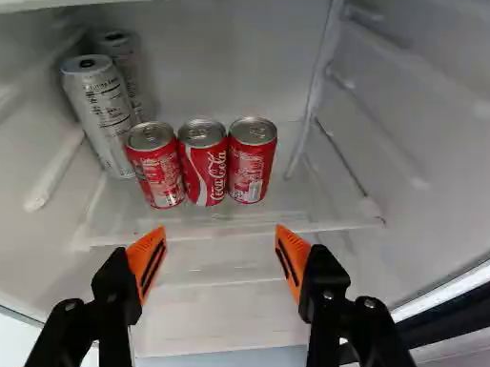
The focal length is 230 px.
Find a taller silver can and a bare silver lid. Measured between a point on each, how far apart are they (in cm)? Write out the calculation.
Taller silver can: at (93, 87), depth ≈ 24.7 cm
Bare silver lid: at (251, 130), depth ≈ 26.7 cm
Offset across the image ≈ 17.9 cm
Depth offset = 26.7 - 24.7 = 2.0 cm
Distance = sqrt(offset across the image^2 + depth offset^2) = sqrt(17.9^2 + 2.0^2) = 18.0 cm
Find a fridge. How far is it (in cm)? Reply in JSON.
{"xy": [377, 59], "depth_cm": 28.2}
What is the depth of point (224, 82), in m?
0.43
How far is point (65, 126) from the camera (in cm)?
27.7
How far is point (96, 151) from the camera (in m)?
0.31
